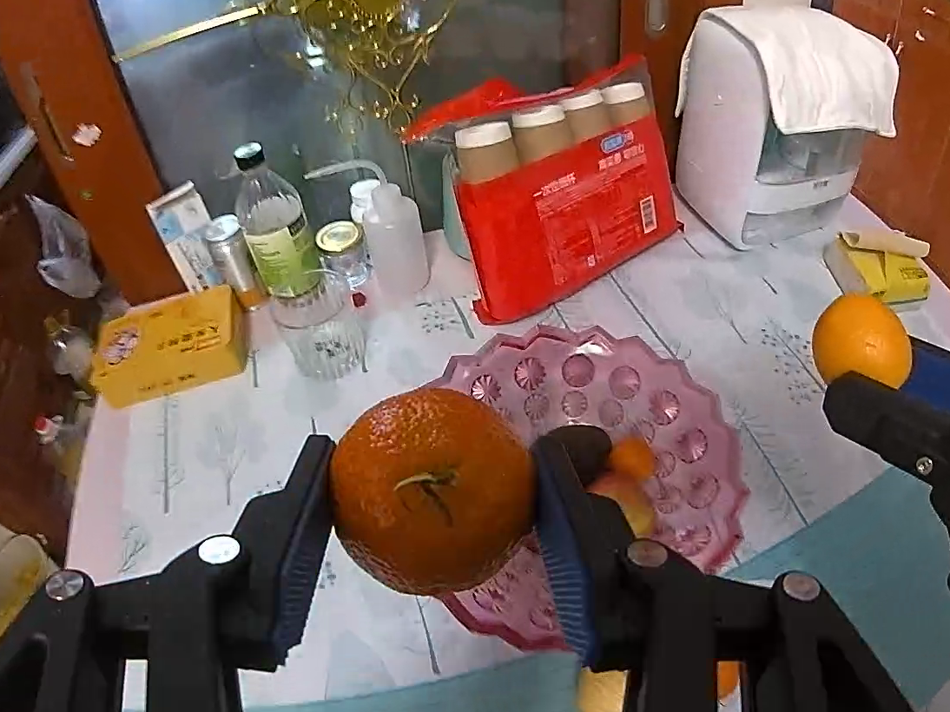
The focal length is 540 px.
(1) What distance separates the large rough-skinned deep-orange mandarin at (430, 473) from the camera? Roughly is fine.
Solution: 4 inches.
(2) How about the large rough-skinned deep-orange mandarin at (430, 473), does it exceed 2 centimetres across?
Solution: Yes.
